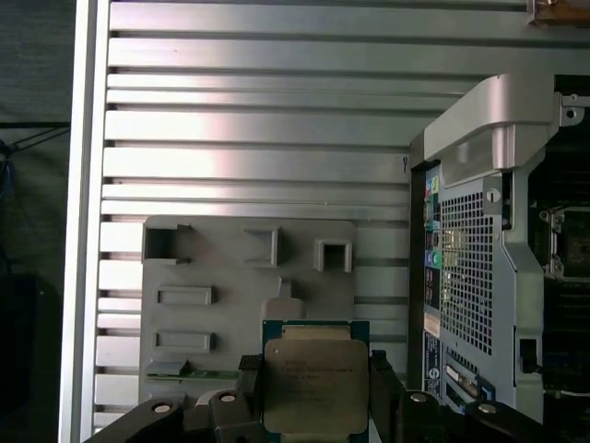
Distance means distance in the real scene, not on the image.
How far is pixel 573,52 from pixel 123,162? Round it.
Approximately 50cm.

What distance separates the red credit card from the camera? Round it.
No red credit card in this image.

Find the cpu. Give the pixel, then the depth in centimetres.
316,386, 15cm

